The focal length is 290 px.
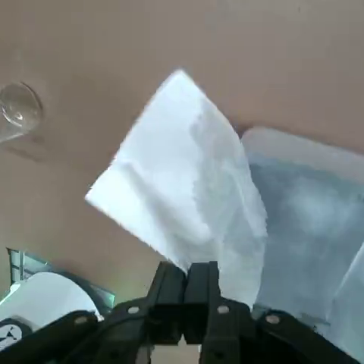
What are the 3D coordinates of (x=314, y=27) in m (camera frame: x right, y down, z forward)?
(0.119, -0.140, 0.255)

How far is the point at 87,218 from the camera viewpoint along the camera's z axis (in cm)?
43.1

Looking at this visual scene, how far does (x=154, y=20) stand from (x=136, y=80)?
6.2cm

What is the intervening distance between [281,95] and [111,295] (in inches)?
15.38

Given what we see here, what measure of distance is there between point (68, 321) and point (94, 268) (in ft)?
1.270

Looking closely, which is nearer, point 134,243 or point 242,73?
point 242,73

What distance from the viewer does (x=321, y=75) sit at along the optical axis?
26.6 cm

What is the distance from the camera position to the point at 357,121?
269 mm

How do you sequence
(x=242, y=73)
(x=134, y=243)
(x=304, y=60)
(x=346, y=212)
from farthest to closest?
(x=134, y=243) > (x=242, y=73) > (x=304, y=60) > (x=346, y=212)

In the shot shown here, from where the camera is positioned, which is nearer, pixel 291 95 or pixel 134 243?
pixel 291 95

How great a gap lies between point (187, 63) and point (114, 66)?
8.5 cm

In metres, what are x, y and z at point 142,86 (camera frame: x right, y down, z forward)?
(-0.044, -0.106, 0.331)

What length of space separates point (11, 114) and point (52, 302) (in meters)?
0.269

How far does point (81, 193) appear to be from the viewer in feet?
1.367

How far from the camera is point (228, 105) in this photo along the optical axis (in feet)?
1.003

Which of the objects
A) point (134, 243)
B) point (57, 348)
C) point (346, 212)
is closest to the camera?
point (57, 348)

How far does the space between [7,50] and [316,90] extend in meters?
0.361

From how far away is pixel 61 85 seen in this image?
14.37 inches

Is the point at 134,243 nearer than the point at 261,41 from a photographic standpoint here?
No

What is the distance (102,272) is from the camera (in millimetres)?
461

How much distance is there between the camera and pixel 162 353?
1.612 ft

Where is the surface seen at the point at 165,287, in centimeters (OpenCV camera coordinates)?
(-0.7, 4.4, 12.3)

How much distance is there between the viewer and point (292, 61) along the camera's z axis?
0.888ft
